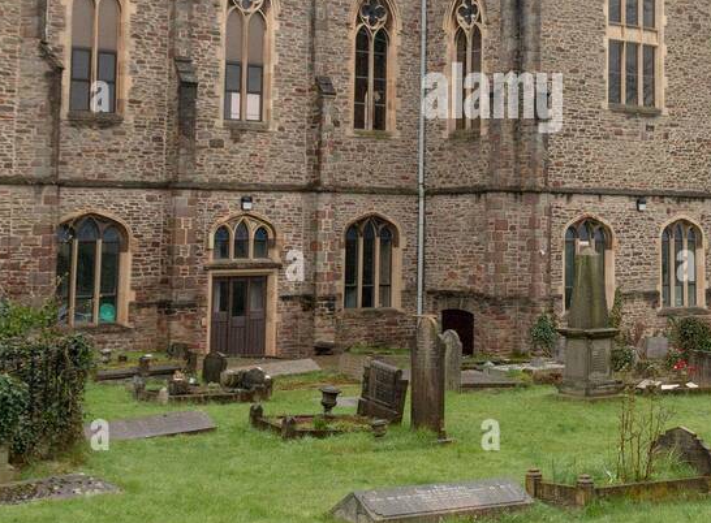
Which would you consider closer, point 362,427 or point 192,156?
point 362,427

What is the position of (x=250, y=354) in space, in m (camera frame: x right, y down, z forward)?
(-2.33, 2.09, 26.65)

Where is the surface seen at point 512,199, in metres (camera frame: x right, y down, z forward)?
(3.71, -1.45, 26.62)

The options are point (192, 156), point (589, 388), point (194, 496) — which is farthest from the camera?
point (192, 156)

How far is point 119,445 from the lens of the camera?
1570 centimetres

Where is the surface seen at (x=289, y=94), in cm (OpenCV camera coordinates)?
(-153, -394, 2682)

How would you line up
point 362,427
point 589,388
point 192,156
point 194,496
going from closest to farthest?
point 194,496 < point 362,427 < point 589,388 < point 192,156

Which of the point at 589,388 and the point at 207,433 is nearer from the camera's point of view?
the point at 207,433

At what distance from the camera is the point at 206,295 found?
25.7 meters

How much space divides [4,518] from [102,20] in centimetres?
1520

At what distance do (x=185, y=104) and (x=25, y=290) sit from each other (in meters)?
5.08

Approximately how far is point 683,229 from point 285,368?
11.9 meters

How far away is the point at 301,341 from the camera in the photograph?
26.9m

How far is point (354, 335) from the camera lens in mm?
27957

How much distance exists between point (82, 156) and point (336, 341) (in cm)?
735

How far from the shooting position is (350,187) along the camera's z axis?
27.8m

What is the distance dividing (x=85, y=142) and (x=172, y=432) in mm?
9631

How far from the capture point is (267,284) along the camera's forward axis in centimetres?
2679

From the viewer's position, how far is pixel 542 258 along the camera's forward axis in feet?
86.9

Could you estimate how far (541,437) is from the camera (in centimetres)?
1645

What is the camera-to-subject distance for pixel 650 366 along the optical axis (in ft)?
79.2

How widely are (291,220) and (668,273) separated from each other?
9.90m

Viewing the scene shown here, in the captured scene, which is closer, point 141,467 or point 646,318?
point 141,467
